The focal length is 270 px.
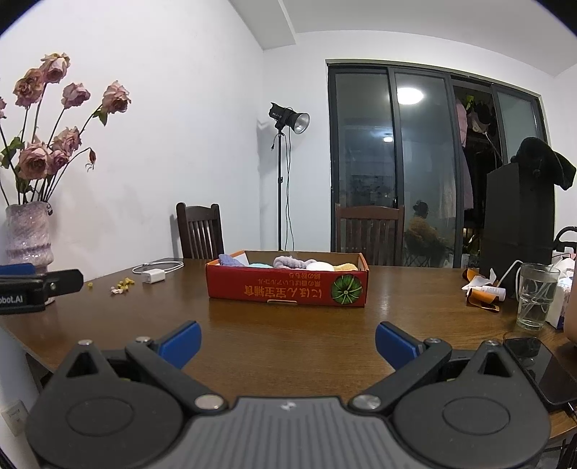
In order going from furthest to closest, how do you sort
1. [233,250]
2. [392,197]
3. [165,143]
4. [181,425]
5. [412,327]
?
[392,197] > [233,250] > [165,143] > [412,327] > [181,425]

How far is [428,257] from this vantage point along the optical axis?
2.180 metres

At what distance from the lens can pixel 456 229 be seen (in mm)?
2032

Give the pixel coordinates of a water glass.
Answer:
[537,296]

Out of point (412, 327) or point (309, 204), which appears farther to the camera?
point (309, 204)

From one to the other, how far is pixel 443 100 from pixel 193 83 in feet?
6.967

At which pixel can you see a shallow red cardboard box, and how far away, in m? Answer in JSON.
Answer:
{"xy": [289, 289], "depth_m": 0.510}

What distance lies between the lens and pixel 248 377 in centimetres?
27.6

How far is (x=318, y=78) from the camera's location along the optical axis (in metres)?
1.972

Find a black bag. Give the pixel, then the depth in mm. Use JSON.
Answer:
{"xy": [516, 224], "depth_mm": 452}

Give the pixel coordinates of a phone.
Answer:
[545,368]

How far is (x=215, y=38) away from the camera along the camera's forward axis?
120.8cm

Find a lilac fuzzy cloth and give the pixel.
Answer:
[292,262]

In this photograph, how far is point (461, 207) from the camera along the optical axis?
77.36 inches

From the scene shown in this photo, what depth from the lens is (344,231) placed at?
1666 millimetres

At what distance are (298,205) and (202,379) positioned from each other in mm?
2036

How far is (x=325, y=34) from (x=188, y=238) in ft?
7.589

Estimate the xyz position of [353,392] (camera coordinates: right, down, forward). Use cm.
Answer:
(6.6, 13.4, 24.6)

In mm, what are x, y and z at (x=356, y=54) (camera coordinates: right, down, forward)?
(609, -1872, 1843)

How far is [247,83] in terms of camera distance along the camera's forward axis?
176.4cm

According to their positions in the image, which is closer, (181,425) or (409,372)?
(181,425)

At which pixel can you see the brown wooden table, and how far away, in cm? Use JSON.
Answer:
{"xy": [289, 332], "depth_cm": 39.2}

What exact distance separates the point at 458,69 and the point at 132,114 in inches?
103.67
